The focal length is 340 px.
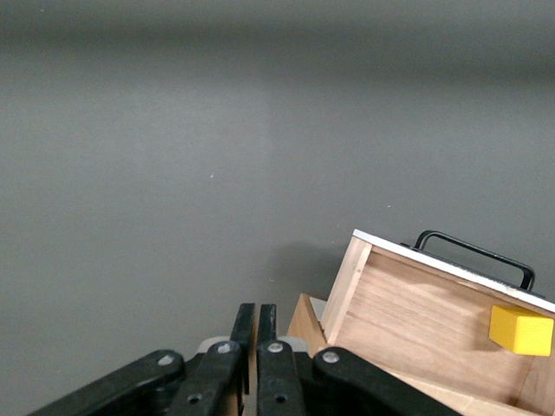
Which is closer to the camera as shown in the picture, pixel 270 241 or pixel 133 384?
pixel 133 384

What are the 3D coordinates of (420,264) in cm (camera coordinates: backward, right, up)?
(-40.1, 16.7, -6.3)

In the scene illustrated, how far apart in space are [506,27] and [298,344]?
66.5 centimetres

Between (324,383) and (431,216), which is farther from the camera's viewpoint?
(431,216)

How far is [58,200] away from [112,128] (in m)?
0.147

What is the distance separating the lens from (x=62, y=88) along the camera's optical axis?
1.747 feet

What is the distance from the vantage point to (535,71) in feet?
1.848

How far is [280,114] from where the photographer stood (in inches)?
21.69

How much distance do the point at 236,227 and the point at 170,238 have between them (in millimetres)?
111

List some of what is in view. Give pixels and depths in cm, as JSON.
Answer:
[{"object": "drawer", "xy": [416, 321], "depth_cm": 45.9}, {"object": "cabinet", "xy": [305, 326], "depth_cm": 47.2}]

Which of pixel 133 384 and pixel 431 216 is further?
pixel 431 216

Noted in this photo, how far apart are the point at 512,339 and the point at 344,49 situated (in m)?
0.485

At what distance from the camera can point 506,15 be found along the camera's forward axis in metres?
0.554

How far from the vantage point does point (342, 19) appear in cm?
54.4

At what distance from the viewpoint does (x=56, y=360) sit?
563 mm

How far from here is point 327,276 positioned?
22.65 inches

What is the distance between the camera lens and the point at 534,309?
0.421m

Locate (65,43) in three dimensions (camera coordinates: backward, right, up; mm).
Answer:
(-528, -341, 267)
